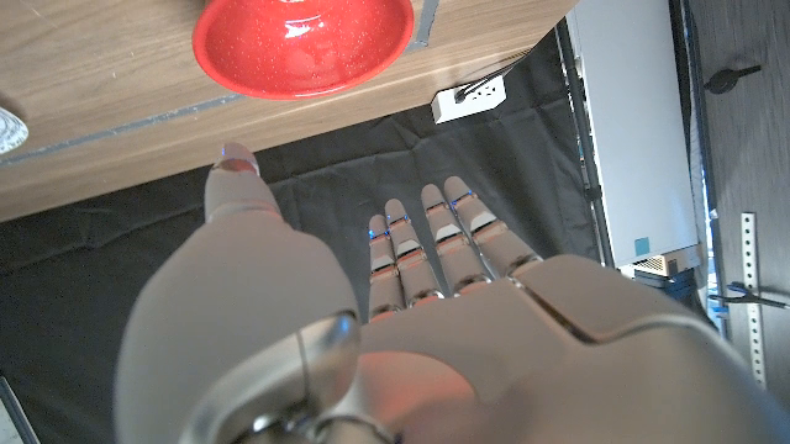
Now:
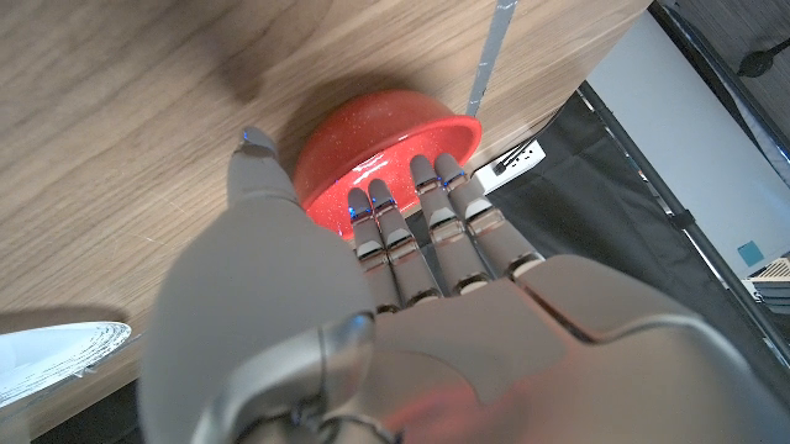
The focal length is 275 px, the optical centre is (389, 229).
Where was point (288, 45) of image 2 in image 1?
out of view
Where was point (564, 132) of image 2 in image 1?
[530, 79]
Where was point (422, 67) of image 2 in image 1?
out of view
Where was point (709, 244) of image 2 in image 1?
[603, 219]
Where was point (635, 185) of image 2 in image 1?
[570, 153]
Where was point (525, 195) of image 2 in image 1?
[479, 135]
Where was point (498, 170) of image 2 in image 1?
[458, 98]
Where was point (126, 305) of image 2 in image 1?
[18, 98]
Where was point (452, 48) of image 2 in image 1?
out of view
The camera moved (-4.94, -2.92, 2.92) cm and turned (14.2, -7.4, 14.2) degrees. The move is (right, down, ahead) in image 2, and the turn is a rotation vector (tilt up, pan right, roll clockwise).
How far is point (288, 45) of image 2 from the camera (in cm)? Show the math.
Same point in image 1: out of view, so can't triangulate
Estimated depth ≈ 12.5 cm
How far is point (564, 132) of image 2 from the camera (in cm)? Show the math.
Same point in image 1: (530, 79)
Lens distortion: small, but non-square pixels can throw off triangulation
Estimated depth ≈ 56.8 cm
